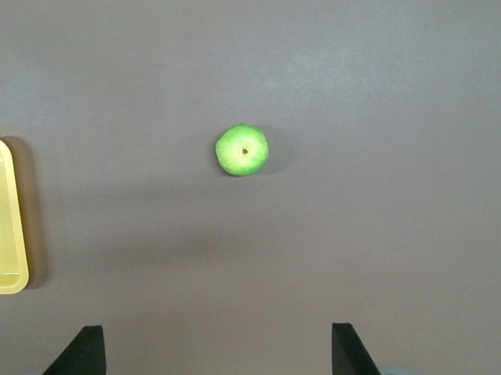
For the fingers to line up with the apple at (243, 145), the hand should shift 0.5 in right.
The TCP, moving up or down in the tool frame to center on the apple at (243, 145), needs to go 3.1 in up.
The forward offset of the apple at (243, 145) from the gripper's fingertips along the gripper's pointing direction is 15.7 in.
